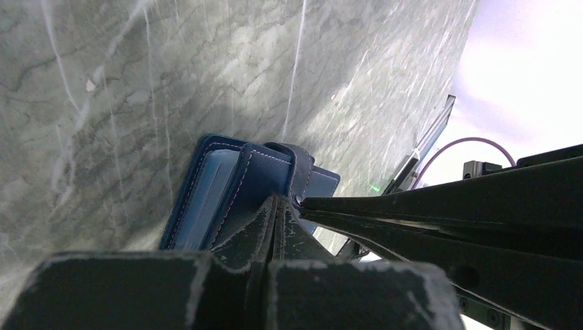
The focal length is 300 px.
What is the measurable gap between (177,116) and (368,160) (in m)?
0.254

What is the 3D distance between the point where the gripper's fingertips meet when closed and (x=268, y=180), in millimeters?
17

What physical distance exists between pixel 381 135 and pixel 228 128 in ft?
0.757

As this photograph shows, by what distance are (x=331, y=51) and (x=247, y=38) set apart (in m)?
0.071

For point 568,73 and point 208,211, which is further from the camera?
point 568,73

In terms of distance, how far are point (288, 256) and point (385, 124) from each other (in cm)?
27.3

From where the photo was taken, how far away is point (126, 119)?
0.099m

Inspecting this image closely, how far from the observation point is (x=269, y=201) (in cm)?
13.2

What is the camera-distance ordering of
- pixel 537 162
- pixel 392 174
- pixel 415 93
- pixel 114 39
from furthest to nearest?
pixel 392 174, pixel 415 93, pixel 537 162, pixel 114 39

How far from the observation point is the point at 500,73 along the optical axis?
1.713 ft

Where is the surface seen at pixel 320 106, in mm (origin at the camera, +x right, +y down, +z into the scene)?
(19, -40, 196)

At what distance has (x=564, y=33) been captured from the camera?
435 mm

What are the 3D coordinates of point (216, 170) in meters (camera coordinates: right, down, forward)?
(-0.032, 0.002, 0.128)

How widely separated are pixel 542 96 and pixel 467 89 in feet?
0.381

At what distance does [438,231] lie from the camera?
0.379 ft

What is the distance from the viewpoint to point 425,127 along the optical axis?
1.651ft

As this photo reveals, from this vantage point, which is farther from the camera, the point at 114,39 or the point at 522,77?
the point at 522,77

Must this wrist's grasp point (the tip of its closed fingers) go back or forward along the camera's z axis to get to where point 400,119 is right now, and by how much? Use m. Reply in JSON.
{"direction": "forward", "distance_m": 0.213}

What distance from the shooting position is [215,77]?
121 millimetres

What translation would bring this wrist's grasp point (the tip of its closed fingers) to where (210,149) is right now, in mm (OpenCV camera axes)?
(-29, -25, -19)

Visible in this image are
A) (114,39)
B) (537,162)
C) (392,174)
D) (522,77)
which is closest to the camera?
(114,39)

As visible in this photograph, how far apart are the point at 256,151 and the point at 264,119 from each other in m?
0.037

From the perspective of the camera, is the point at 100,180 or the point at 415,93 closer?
the point at 100,180

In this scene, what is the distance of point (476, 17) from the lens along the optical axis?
45.9 centimetres

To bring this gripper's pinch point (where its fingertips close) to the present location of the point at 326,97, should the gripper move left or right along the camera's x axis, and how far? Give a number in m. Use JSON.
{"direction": "right", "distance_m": 0.030}

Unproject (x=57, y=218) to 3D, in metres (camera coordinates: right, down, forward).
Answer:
(-0.076, 0.017, 0.095)

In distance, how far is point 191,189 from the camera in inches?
5.16
